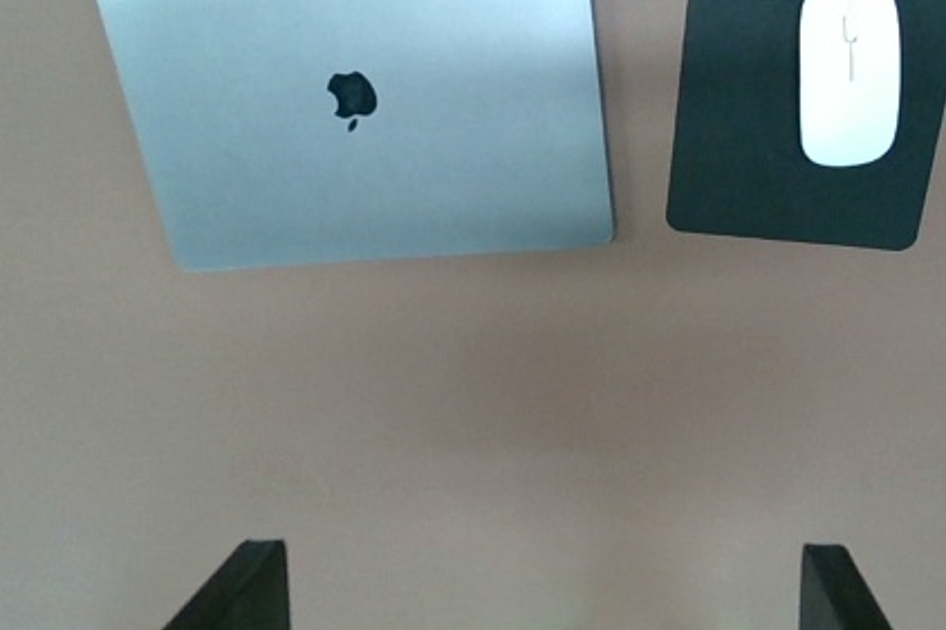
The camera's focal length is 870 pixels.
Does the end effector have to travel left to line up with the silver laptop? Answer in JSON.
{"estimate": true}
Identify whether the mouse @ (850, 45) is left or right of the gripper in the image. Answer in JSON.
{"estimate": "right"}
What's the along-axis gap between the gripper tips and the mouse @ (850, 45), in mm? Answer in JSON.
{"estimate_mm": 346}
